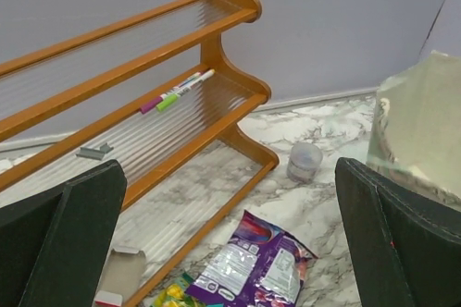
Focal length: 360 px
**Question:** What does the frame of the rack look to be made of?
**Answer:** Wood

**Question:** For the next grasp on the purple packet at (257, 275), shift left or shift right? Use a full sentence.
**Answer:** For alignment with the purple packet at (257, 275), the direction of travel is right.

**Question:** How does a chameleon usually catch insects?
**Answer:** It shoots out its long, sticky tongue to grab them.

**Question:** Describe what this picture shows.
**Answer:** Between two dark gripper fingers, a tilted-looking wooden rack with clear ribbed shelves holds a few pens, with a purple packet, a small clear tub and other items on the marbled surface around it.

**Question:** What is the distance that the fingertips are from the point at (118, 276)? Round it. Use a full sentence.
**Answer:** The point at (118, 276) lies roughly 43 centimeters from the fingertips.

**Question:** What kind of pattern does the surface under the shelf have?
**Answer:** Grey and white marbling

